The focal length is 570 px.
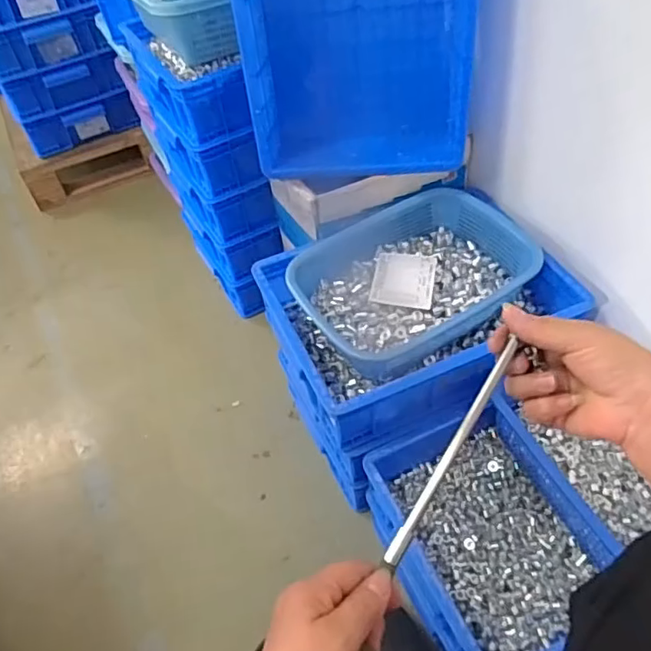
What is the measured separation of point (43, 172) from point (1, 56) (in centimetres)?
28.6

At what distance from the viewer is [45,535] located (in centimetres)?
93.6

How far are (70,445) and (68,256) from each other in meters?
0.552

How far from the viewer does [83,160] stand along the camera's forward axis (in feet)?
5.012

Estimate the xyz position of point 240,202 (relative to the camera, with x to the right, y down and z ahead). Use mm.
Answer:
(-155, -226, 1039)

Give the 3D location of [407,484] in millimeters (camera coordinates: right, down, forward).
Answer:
(118, 231, 822)

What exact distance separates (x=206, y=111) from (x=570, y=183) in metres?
0.557

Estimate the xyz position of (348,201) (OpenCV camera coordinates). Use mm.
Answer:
(35, -192, 882)

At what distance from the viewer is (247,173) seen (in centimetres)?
100.0

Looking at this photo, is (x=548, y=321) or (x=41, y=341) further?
(x=41, y=341)

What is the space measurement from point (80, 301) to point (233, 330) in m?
0.392

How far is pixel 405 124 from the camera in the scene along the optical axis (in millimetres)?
934

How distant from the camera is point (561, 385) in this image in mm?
427

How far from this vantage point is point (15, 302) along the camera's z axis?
133.2 cm

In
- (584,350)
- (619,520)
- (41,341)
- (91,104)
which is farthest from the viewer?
(91,104)

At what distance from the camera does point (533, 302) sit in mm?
886

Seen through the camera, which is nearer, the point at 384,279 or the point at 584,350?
the point at 584,350

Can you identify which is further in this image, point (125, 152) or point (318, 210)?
point (125, 152)

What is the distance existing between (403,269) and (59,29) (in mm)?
1049

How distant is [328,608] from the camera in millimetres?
355

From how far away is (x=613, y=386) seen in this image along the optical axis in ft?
1.242

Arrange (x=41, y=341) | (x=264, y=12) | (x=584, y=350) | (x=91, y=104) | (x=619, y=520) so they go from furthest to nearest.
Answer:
(x=91, y=104) > (x=41, y=341) > (x=264, y=12) > (x=619, y=520) > (x=584, y=350)

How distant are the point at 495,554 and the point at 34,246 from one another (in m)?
1.285
